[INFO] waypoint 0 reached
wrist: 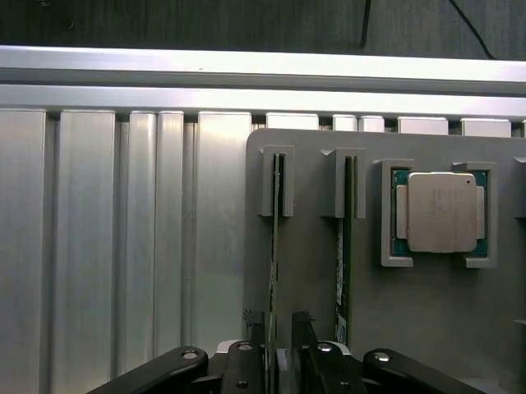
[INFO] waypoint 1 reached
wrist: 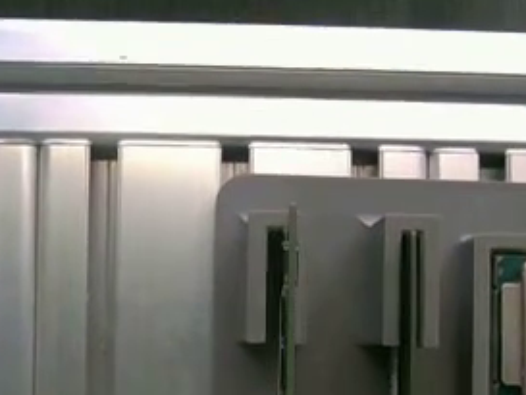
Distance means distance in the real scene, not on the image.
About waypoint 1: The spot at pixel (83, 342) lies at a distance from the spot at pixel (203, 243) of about 46 millimetres.
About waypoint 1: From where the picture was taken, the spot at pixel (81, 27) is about 241 millimetres away.
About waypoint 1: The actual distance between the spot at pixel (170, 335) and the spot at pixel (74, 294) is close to 32 millimetres.
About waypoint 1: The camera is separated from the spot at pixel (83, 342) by 223 millimetres.
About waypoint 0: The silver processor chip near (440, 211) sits 171 millimetres from the camera.
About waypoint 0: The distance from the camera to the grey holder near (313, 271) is 180 millimetres.
